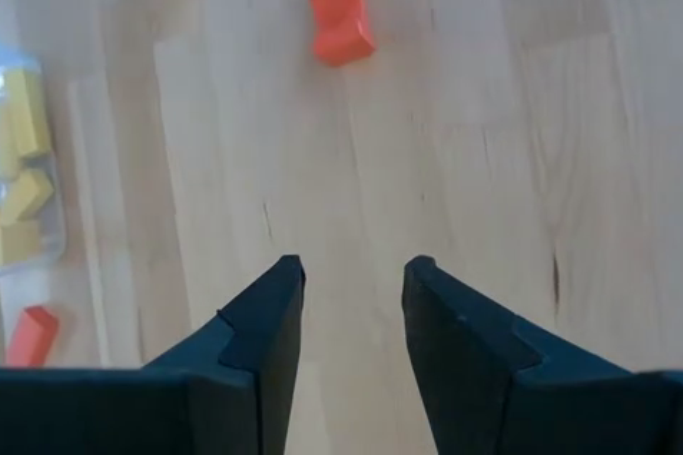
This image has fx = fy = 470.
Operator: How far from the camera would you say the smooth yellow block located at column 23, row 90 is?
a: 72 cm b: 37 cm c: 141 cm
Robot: b
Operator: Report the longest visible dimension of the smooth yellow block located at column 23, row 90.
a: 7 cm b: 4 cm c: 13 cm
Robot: a
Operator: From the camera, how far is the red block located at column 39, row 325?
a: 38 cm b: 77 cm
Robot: a
